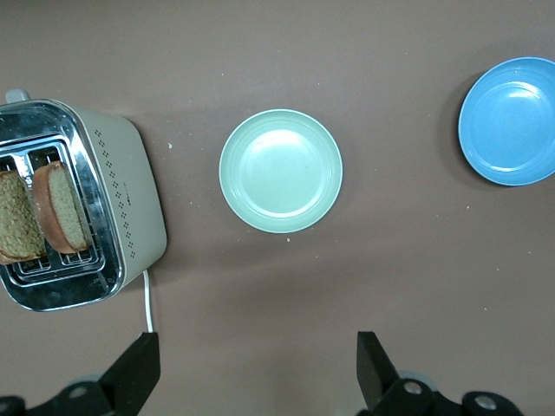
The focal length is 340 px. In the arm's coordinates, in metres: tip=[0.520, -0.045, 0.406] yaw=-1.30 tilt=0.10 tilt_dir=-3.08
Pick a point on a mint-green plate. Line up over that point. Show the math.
Mint-green plate: pixel (280, 162)
Where the gripper would land: (279, 203)
Error right in the image ≈ 0.004 m
Error up in the image ≈ 0.068 m
Image right, in the arm's axes = (cos(yaw), sin(yaw)) = (cos(-1.30), sin(-1.30)) = (0.267, -0.964)
Image up, in the arm's axes = (-sin(yaw), cos(yaw)) = (0.964, 0.267)
Move = error right × image right + error up × image up = 0.004 × (0.267, -0.964) + 0.068 × (0.964, 0.267) = (0.067, 0.014) m
New position = tip + move = (0.520, -0.045) + (0.067, 0.014) = (0.587, -0.031) m
Distance to move = √(0.067² + 0.014²) = 0.068 m
Already lined up (within 0.02 m)? 0.068 ≥ 0.02, so no
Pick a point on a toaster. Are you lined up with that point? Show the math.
Toaster: pixel (99, 145)
Where the gripper would land: (279, 203)
Error right in the image ≈ -0.214 m
Error up in the image ≈ 0.101 m
Image right, in the arm's axes = (cos(yaw), sin(yaw)) = (cos(-1.30), sin(-1.30)) = (0.267, -0.964)
Image up, in the arm's axes = (-sin(yaw), cos(yaw)) = (0.964, 0.267)
Move = error right × image right + error up × image up = -0.214 × (0.267, -0.964) + 0.101 × (0.964, 0.267) = (0.040, 0.233) m
New position = tip + move = (0.520, -0.045) + (0.040, 0.233) = (0.560, 0.188) m
Distance to move = √(0.040² + 0.233²) = 0.236 m
Lined up (within 0.02 m)? 0.236 ≥ 0.02, so no
